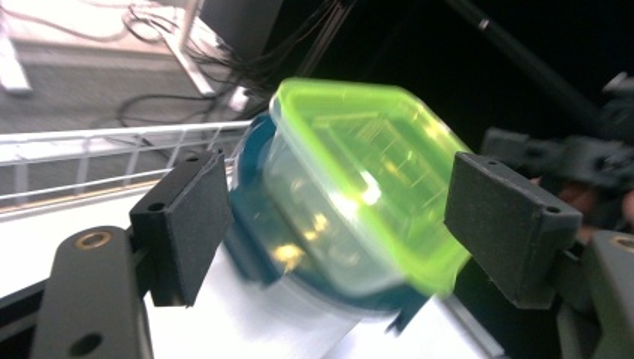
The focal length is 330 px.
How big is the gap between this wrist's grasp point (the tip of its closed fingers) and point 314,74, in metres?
1.563

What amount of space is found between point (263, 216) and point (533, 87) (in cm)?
120.2

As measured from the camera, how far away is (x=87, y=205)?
0.626ft

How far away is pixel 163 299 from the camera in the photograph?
0.082 meters

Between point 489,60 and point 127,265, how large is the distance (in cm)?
133.5

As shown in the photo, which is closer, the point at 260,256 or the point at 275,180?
the point at 260,256

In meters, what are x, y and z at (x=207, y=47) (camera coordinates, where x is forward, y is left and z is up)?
(1.896, 0.646, 0.778)

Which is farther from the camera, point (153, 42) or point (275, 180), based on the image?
point (153, 42)

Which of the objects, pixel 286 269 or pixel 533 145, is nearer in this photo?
pixel 286 269

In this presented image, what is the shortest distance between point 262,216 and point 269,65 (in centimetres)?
166.7

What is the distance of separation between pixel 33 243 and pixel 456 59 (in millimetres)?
1339

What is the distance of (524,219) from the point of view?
0.078 metres

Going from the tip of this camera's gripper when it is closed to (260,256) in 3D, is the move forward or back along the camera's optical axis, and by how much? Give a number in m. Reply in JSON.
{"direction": "forward", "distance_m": 0.050}

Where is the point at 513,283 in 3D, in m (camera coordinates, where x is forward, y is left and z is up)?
(0.082, -0.050, -0.026)

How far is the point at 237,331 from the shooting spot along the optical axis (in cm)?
18.8

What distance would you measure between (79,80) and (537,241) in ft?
5.203

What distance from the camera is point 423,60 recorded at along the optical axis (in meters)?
1.297

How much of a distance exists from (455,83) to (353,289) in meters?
1.252

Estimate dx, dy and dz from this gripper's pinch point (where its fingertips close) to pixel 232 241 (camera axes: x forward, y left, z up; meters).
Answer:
(0.060, 0.049, -0.037)

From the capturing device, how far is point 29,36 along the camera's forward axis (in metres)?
1.248

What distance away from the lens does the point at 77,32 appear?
140.7 cm

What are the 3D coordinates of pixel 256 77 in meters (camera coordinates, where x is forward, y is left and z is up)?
(1.761, 0.330, 0.558)

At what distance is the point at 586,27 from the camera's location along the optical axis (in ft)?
3.160

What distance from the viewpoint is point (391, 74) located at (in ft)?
4.581

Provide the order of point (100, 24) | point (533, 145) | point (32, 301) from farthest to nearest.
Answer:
1. point (100, 24)
2. point (533, 145)
3. point (32, 301)

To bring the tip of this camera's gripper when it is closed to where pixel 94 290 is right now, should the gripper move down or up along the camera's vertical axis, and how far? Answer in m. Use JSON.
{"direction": "down", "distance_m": 0.024}

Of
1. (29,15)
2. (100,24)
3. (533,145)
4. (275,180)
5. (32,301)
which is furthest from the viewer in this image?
(100,24)
